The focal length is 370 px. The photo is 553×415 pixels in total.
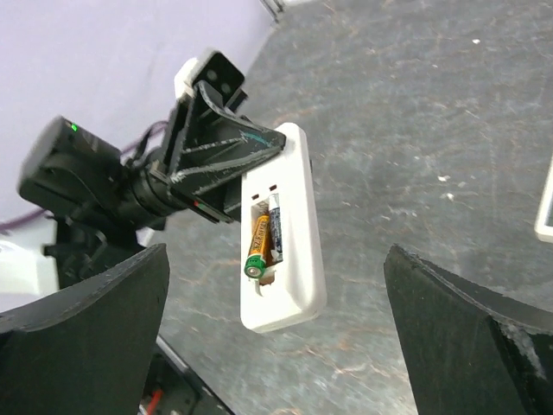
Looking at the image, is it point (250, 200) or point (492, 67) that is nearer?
point (250, 200)

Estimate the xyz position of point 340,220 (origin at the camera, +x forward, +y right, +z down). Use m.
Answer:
(0.477, 0.082, 0.016)

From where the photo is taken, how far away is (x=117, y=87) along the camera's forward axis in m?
0.710

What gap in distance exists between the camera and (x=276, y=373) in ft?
1.417

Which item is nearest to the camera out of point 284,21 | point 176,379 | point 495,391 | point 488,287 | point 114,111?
point 495,391

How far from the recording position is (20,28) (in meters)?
0.593

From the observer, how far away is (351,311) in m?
0.412

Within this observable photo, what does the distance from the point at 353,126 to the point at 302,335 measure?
29.7cm

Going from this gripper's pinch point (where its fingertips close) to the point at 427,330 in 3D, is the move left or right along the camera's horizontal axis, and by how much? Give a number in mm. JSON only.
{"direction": "right", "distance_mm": 43}

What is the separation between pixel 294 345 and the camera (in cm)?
43.5

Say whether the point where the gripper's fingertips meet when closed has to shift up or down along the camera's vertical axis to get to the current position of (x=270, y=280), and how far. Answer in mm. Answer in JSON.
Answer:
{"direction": "down", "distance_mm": 20}

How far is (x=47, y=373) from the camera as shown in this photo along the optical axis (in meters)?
0.072

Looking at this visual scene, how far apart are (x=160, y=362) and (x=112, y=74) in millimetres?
517

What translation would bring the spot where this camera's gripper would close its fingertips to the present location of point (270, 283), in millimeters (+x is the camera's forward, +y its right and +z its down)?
(41, -3, 21)

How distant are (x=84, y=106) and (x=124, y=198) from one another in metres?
0.449

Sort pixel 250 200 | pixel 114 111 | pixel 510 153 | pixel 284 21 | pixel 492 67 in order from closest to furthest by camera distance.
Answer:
pixel 250 200
pixel 510 153
pixel 492 67
pixel 114 111
pixel 284 21

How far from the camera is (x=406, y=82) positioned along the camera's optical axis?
515 millimetres

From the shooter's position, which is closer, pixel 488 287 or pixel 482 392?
pixel 482 392

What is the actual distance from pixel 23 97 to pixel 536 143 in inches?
28.79

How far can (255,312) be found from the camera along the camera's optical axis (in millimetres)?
190

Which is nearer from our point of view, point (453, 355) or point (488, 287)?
point (453, 355)

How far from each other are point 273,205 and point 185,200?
3.36 inches

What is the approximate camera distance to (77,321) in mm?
82

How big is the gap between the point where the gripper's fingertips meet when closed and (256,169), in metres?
0.102

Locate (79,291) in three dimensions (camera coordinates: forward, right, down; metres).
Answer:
(0.095, -0.050, 0.021)

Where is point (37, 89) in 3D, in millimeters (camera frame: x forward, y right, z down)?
(626, -401, -198)

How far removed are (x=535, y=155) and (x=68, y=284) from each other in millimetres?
463
